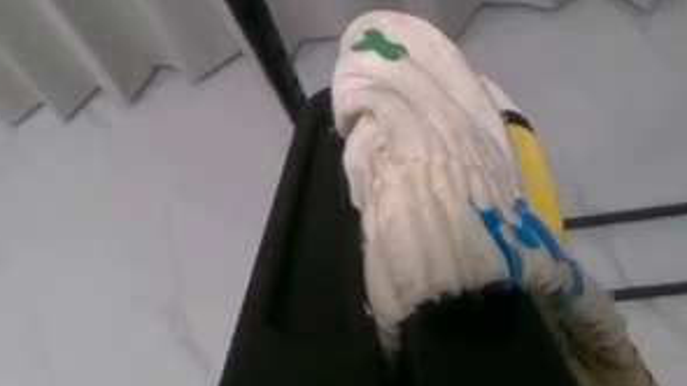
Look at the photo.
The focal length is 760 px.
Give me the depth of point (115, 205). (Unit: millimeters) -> It's 1656 mm away.
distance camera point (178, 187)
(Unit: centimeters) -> It's 163.9 cm away.
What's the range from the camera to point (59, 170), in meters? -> About 1.756 m from the camera.
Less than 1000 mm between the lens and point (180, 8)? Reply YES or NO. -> NO
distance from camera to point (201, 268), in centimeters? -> 151.0 cm.
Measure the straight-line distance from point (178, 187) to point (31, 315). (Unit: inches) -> Best guess: 15.8 in.
